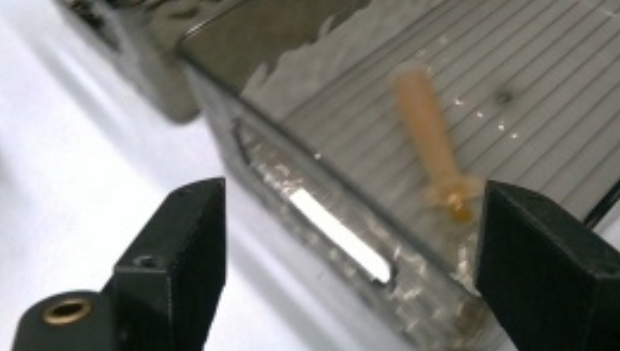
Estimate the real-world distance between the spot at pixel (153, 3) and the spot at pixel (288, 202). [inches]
4.2 in
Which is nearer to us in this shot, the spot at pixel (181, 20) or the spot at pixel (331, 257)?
the spot at pixel (331, 257)
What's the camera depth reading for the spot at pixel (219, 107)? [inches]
7.7 in
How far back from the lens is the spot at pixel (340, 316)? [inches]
8.1 in
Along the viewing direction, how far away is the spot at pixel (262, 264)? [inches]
8.8 in
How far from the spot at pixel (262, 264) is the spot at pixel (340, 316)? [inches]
1.6 in
